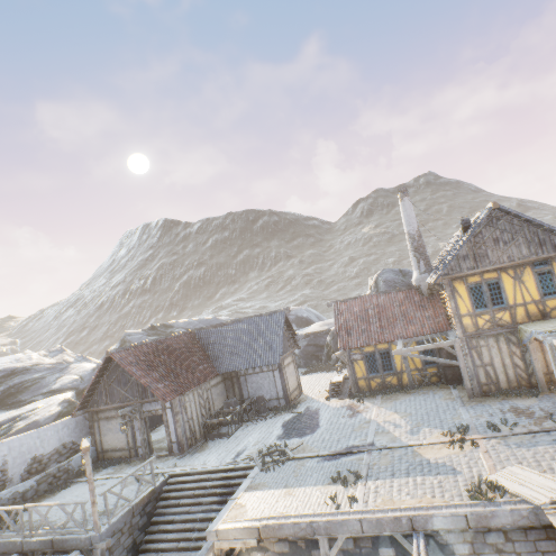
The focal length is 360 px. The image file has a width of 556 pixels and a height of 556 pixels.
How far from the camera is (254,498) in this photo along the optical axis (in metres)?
13.4

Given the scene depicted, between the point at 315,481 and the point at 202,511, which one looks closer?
the point at 315,481

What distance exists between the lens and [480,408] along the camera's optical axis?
1592 centimetres

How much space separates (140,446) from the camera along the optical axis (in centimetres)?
2044

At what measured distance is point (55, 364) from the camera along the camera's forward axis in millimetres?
34481

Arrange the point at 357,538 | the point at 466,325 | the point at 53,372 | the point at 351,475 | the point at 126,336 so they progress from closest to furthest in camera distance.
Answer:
the point at 357,538 < the point at 351,475 < the point at 466,325 < the point at 53,372 < the point at 126,336

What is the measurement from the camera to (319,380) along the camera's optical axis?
28.6 metres

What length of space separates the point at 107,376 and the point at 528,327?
21410mm

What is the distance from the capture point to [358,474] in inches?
499

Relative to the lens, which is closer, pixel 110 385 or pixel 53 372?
pixel 110 385

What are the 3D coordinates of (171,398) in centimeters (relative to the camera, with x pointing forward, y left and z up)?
(1925, 538, -615)

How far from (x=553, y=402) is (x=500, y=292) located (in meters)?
5.05

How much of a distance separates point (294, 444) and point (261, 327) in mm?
9032

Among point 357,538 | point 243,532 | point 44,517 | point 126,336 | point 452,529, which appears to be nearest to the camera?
point 452,529

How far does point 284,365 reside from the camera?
78.4ft

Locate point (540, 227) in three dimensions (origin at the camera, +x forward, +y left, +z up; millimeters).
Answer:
(15833, -12279, 2320)

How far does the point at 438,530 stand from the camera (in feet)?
32.9

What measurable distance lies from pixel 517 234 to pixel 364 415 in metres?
11.7

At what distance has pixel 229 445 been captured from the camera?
63.1 ft

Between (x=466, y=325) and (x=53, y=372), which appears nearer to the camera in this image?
(x=466, y=325)

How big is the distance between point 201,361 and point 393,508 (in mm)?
15992

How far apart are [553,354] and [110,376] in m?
21.3

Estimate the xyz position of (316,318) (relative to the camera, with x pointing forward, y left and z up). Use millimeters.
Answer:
(49011, -5346, -5518)
